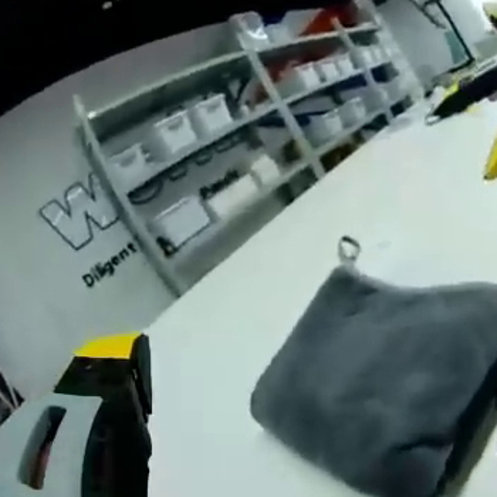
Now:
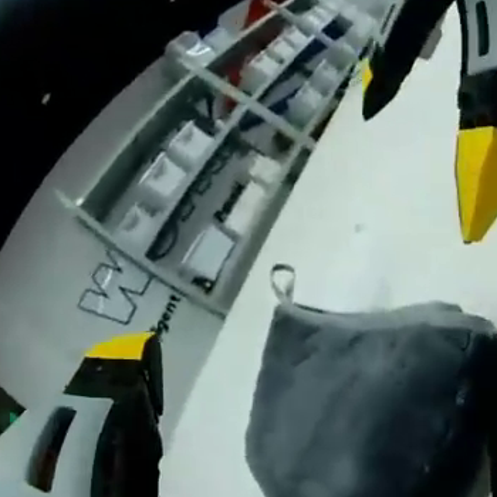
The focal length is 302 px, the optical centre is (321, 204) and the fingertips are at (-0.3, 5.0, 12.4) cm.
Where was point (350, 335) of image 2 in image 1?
[408, 297]
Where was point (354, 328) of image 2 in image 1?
[413, 292]
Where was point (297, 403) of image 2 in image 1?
[350, 343]
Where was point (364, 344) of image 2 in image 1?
[425, 302]
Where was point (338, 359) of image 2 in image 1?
[394, 315]
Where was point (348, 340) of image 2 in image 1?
[406, 300]
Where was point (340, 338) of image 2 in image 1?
[398, 299]
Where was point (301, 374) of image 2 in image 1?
[353, 323]
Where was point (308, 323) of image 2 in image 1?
[368, 284]
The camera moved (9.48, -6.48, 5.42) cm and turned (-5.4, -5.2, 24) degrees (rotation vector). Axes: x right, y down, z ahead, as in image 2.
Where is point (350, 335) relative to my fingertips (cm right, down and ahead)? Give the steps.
Same point in image 1: (408, 297)
Lens distortion: small
Without the rotation = (408, 297) rotated by (5.4, 5.2, -24) degrees = (461, 221)
Parallax in y = 221 - 335 = -114 px
Pixels from centre = 221 - 204 = 17 px
Depth = (focal length · move down - pixels from centre · move ahead) / parallax = (302 · (-6.48) - 17 · 5.42) / (-114) = (-1956.96 - 92.14) / (-114) = -2049.1 / (-114) = 18.0 cm
Right of the camera ≈ 1.8 cm
Down from the camera ≈ 8.4 cm
From the fingertips = (right, down, depth) - fingertips = (1.8, 8.4, 18.0) - (-0.3, 5.0, 12.4) = (2.1, 3.4, 5.6) cm
Between the fingers? no
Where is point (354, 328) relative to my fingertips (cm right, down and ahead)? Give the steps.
Same point in image 1: (413, 292)
Lens distortion: small
Without the rotation = (413, 292) rotated by (5.4, 5.2, -24) degrees = (464, 214)
Parallax in y = 214 - 328 = -114 px
Pixels from centre = 214 - 204 = 10 px
Depth = (focal length · move down - pixels from centre · move ahead) / parallax = (302 · (-6.48) - 10 · 5.42) / (-114) = (-1956.96 - 54.2) / (-114) = -2011.16 / (-114) = 17.6 cm
Right of the camera ≈ 2.0 cm
Down from the camera ≈ 7.7 cm
From the fingertips = (right, down, depth) - fingertips = (2.0, 7.7, 17.6) - (-0.3, 5.0, 12.4) = (2.3, 2.7, 5.2) cm
Between the fingers? no
